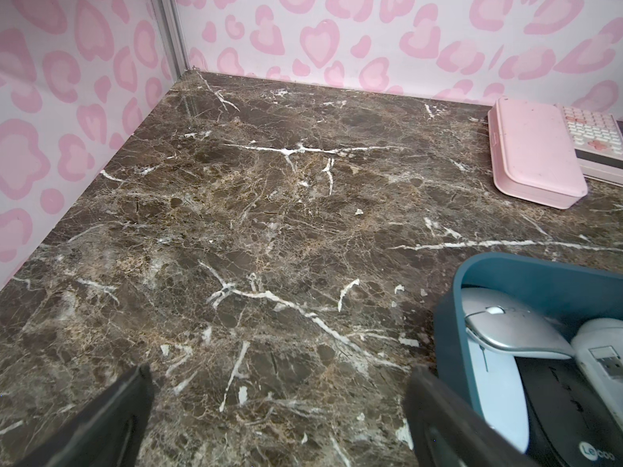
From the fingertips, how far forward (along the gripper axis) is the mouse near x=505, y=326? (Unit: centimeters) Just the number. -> 9.4
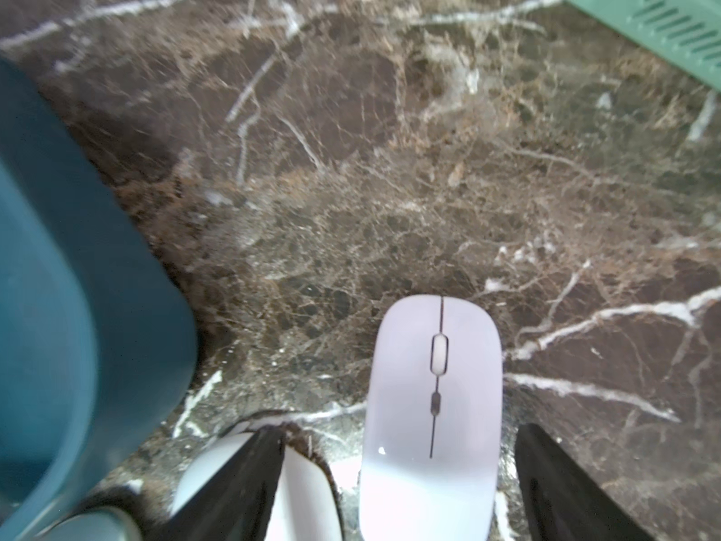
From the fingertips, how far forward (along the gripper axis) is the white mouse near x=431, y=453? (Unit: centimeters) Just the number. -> 1.8
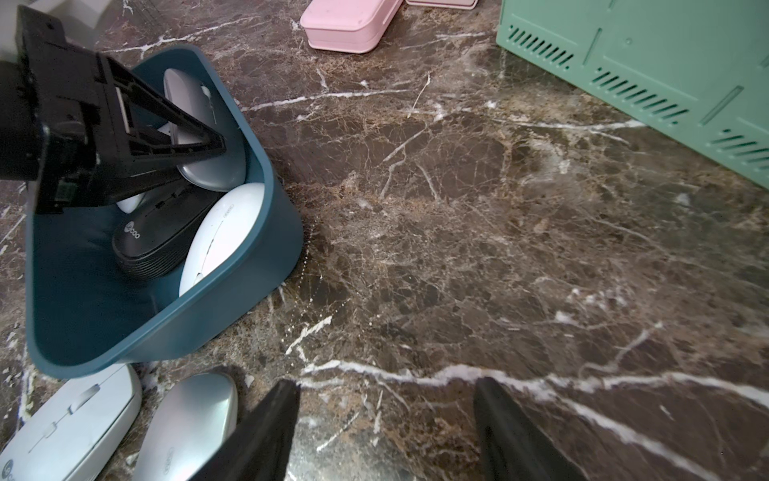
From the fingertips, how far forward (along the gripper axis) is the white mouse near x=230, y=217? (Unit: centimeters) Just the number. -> 11.8
